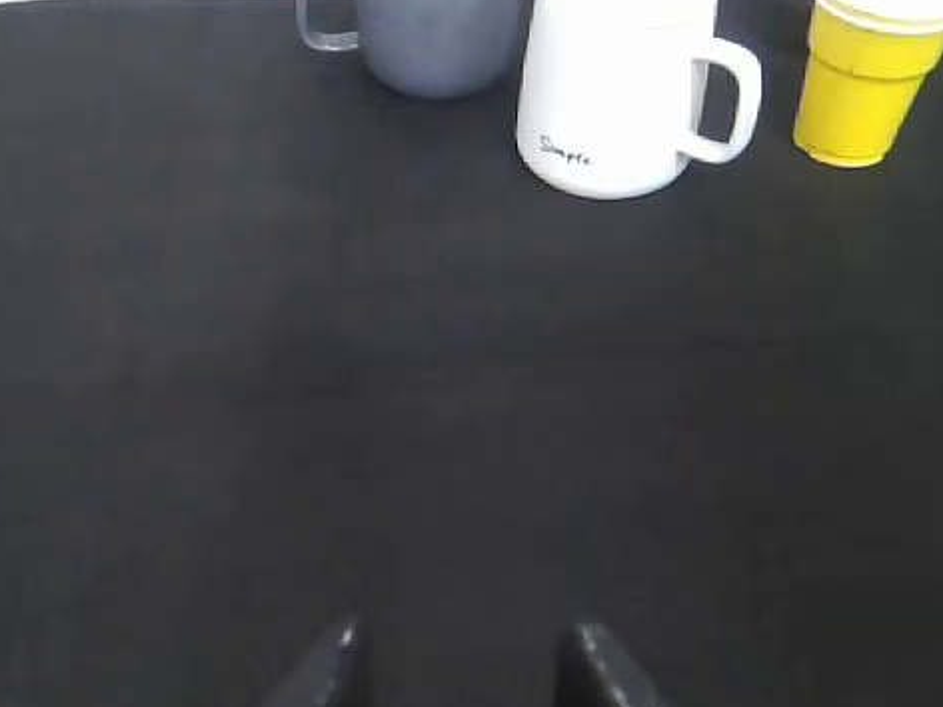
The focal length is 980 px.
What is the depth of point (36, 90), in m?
0.54
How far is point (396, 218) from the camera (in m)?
0.46
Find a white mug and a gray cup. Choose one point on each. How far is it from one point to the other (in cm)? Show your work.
White mug: pixel (622, 54), depth: about 42.1 cm
Gray cup: pixel (430, 38), depth: about 49.2 cm
Gap across the image: about 8.9 cm
Depth gap = 49.2 - 42.1 = 7.1 cm
Total distance = sqrt(gap across the image^2 + depth gap^2) = sqrt(8.9^2 + 7.1^2) = 11.4 cm
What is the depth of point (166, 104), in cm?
52.6
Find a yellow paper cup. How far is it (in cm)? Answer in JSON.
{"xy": [880, 34], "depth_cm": 43.5}
